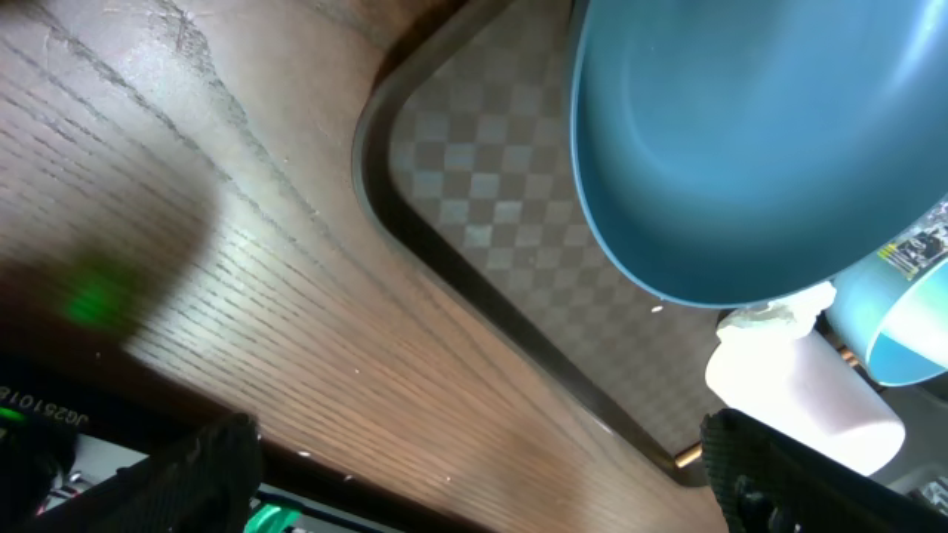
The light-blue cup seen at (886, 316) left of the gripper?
No.

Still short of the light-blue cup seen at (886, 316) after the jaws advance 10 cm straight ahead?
Yes.

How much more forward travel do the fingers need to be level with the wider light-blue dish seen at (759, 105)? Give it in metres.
About 0.16 m.

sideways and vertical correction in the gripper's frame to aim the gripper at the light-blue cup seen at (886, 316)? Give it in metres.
0.22 m to the right, 0.06 m down.

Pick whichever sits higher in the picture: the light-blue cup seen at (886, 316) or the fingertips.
The light-blue cup seen at (886, 316).

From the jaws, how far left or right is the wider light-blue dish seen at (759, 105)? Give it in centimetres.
13 cm to the right.

